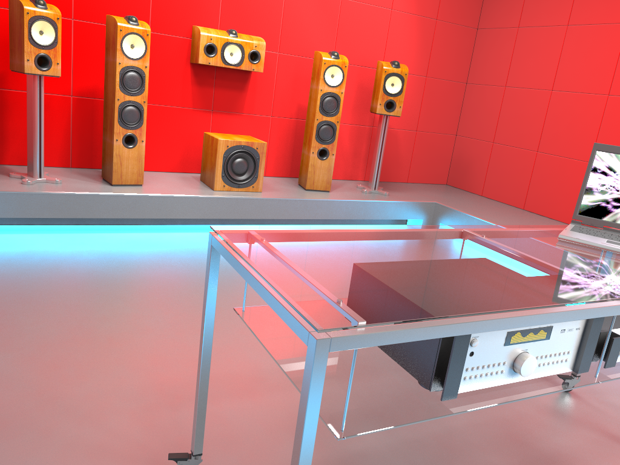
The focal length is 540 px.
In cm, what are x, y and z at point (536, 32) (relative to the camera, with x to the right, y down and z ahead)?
(189, -167, 449)

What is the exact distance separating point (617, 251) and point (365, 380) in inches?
34.9

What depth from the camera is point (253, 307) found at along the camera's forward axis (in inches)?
53.3

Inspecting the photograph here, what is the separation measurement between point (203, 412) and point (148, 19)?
10.6 ft

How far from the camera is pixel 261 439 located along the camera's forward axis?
63.4 inches

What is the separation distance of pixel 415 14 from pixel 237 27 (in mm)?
1666

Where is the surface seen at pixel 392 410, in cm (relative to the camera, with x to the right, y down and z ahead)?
(15, 33, 99)

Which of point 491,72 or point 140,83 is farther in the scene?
point 491,72

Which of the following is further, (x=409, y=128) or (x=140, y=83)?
(x=409, y=128)

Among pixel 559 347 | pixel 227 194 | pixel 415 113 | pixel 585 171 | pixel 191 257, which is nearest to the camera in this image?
pixel 559 347

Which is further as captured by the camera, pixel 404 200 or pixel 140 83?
pixel 404 200

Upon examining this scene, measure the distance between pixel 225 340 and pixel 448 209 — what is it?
2.63 metres

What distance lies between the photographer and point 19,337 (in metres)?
1.99

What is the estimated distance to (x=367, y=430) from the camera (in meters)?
0.92

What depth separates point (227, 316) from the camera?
2398 mm

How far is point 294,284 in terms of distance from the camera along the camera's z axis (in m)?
0.96

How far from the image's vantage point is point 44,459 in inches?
55.7

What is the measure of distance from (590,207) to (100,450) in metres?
1.67

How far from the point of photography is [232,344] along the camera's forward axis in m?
2.15

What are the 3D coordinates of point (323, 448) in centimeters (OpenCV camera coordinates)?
(4, 65, 161)

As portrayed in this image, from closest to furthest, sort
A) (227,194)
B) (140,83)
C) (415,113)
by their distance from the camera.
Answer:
(140,83)
(227,194)
(415,113)

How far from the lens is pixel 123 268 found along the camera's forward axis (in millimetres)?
2785

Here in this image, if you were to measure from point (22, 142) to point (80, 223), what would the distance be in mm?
784
